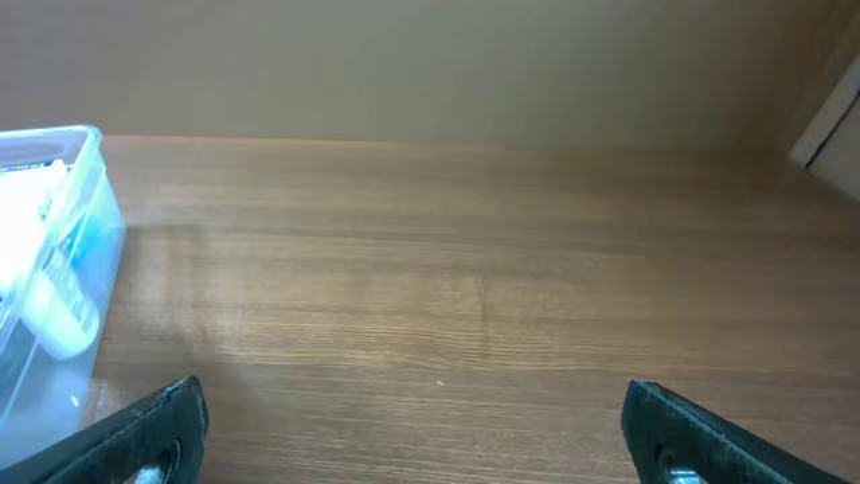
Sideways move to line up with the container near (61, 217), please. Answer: left: 22.7 centimetres
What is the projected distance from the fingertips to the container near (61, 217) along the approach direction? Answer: 17.5 centimetres
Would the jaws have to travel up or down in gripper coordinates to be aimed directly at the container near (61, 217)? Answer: down
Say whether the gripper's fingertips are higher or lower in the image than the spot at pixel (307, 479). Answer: higher
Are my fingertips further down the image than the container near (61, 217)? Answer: yes
